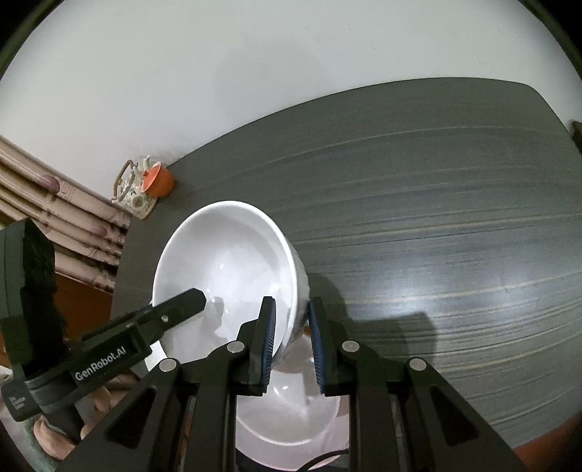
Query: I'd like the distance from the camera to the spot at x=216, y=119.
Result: 15.2in
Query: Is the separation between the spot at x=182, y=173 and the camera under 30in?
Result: yes
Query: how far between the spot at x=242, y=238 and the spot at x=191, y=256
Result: 1.8in
